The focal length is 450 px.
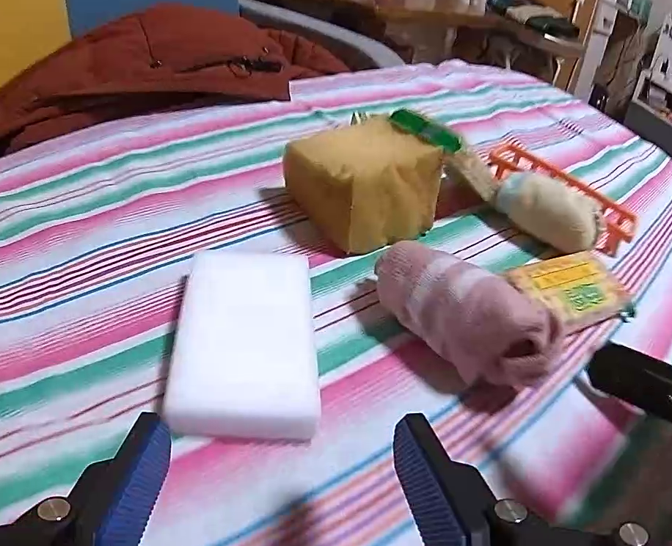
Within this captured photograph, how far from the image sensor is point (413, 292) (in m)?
0.20

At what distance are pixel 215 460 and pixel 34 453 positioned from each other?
7.7 cm

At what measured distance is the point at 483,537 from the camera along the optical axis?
6.7 centimetres

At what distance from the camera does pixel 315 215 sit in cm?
27.4

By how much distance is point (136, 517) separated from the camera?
78mm

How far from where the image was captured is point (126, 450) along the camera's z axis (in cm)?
8.8

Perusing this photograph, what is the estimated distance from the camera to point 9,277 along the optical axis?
0.21 metres

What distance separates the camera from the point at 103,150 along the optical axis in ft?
1.04

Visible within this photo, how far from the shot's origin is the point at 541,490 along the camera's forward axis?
166 mm

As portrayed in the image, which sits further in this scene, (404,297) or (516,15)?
(516,15)

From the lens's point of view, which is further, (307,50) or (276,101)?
(307,50)

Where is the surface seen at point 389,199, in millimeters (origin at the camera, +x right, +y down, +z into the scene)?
(31, -42, 252)

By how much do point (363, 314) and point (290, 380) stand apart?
7.3 cm

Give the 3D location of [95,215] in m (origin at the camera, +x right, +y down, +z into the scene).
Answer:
(-0.153, -0.039, 0.259)

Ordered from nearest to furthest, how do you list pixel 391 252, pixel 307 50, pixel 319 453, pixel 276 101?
pixel 319 453 → pixel 391 252 → pixel 276 101 → pixel 307 50

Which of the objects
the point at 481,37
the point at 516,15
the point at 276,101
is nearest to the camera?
the point at 276,101

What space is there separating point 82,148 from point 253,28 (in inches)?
9.14

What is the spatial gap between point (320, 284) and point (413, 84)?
37.2 centimetres

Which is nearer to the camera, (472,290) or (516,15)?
(472,290)

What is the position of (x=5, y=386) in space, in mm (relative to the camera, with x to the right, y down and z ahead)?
(-149, 50, 160)

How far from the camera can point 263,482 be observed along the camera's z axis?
156 mm

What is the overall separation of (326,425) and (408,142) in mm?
172

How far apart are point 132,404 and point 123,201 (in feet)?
0.52
